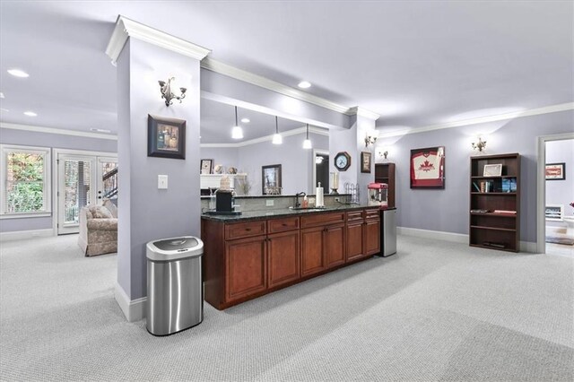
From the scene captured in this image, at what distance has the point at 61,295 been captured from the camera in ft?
9.98

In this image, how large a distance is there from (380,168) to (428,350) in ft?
18.2

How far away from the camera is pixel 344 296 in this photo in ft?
9.89

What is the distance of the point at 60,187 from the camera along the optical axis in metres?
6.74

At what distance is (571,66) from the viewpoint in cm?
328

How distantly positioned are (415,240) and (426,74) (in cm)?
370

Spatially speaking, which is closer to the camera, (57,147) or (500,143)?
(500,143)

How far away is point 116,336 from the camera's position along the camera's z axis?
7.26ft

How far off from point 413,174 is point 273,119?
3587mm

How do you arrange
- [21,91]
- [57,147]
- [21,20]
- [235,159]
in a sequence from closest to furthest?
1. [21,20]
2. [21,91]
3. [57,147]
4. [235,159]

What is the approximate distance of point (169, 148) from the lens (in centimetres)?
262

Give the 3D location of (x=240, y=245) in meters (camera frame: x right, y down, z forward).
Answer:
(-0.46, 0.54, 2.74)

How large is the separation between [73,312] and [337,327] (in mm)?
2518

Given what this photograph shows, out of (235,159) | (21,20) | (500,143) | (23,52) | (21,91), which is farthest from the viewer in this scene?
(235,159)

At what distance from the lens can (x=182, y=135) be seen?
2.71 metres

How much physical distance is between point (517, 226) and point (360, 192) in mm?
2909

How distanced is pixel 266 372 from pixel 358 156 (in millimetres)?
3972

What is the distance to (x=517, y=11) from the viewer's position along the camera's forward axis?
2250 mm

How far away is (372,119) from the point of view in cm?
541

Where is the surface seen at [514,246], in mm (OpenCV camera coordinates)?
(4226, 1025, 5074)

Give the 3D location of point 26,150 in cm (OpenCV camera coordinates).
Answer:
(-605, -95, 634)

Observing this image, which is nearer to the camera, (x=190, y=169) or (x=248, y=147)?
(x=190, y=169)

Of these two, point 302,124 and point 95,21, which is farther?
point 302,124
